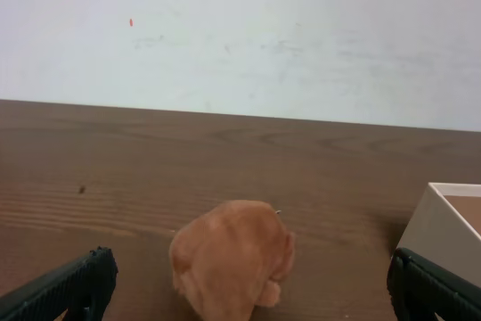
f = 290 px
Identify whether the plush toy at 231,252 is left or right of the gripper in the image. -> left
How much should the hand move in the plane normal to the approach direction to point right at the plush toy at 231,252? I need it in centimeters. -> 1.1 left and 8.2 down
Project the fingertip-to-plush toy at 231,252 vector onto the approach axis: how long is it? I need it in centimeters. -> 9.1
